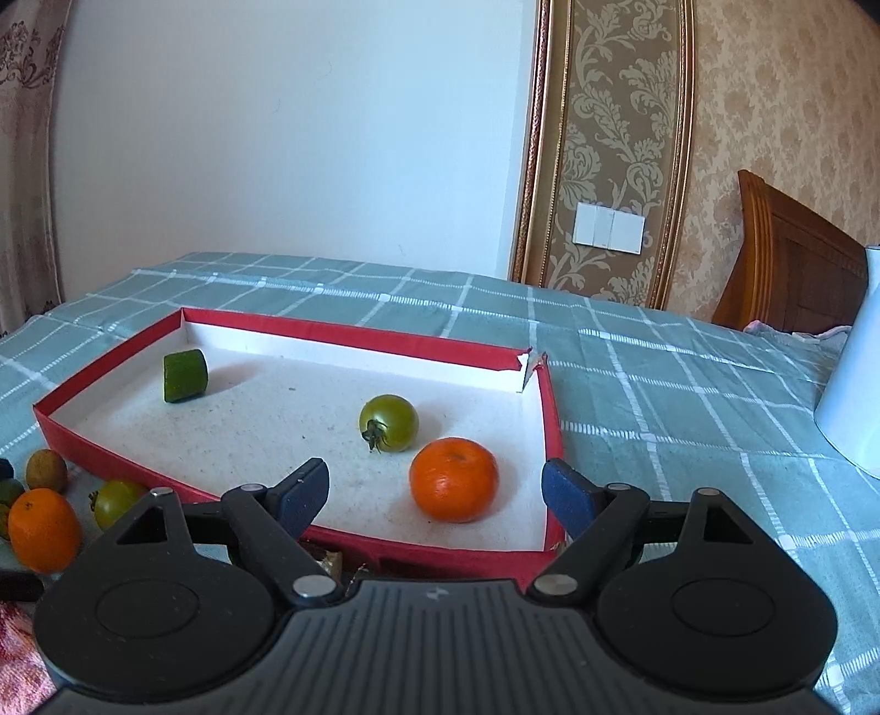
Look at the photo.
I'm trying to tell which is farther from the camera, the cucumber or the small orange at x=454, y=475. Return JSON.
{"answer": "cucumber"}

How wide should I open the fingers to get around the green tomato at x=389, y=421 in cm? A rough figure will do. Return JSON.
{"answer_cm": 3}

For my lab report, what is the width of the small orange at x=454, y=475 in cm? A rough figure will do. Return JSON.
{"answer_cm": 4}

